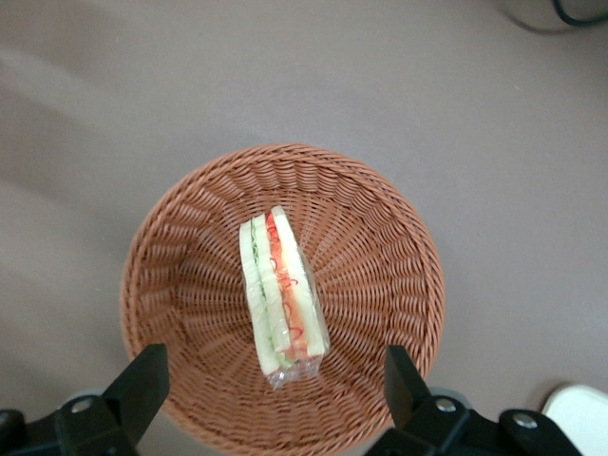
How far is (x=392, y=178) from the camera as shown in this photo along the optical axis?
1.265 feet

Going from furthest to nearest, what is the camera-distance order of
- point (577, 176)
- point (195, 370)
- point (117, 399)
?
1. point (577, 176)
2. point (195, 370)
3. point (117, 399)

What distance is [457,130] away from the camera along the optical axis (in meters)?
0.39

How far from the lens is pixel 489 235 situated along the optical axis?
394 mm

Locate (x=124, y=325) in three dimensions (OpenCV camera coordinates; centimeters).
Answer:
(-16.3, 8.3, 32.8)

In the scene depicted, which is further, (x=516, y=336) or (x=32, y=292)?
(x=516, y=336)

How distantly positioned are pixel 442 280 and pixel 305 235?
135 millimetres

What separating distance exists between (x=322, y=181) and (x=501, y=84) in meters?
0.22

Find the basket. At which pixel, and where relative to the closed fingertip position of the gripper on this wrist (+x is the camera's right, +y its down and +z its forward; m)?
(380, 247), offset (0.088, -0.038, 0.214)

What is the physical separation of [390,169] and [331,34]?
0.495ft

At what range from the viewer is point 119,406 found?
0.11 meters

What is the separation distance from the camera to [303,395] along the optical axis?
1.238ft

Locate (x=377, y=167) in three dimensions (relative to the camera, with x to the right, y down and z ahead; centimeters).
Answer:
(7.4, -6.8, 38.4)

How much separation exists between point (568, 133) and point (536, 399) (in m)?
0.29

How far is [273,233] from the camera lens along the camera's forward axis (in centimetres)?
32.2

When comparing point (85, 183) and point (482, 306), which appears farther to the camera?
point (482, 306)

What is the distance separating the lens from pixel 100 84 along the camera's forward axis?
36.8 cm

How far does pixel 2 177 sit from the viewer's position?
1.208 ft

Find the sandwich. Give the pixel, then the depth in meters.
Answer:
(281, 290), 0.285 meters
